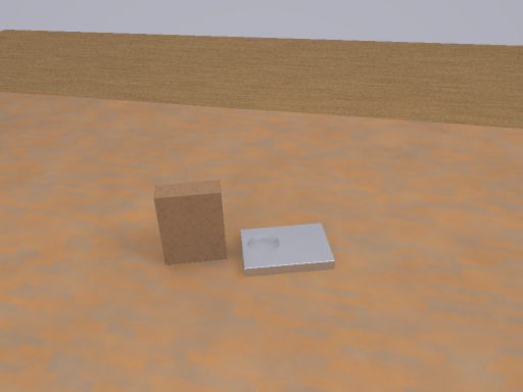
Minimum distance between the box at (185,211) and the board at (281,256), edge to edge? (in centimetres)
1.5 centimetres
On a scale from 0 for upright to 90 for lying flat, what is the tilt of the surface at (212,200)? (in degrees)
0°
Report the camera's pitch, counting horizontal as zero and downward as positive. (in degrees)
31°
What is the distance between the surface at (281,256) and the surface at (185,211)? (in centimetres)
9.7 centimetres
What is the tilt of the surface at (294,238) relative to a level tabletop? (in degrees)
0°
